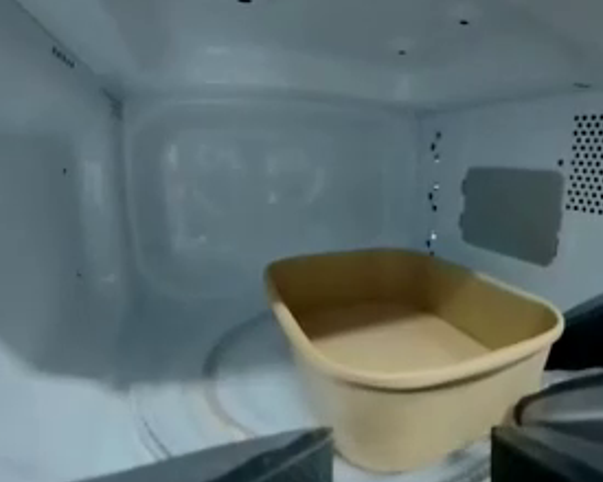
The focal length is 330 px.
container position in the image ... (408, 351)
